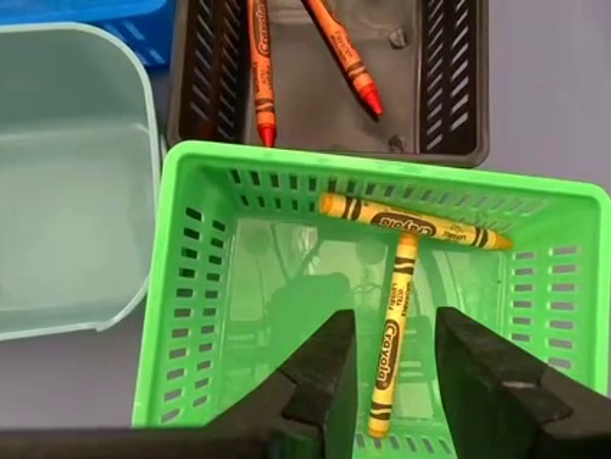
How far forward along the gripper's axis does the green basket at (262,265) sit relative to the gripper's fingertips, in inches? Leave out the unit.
3.8
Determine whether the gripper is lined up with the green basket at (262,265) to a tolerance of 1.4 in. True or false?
false
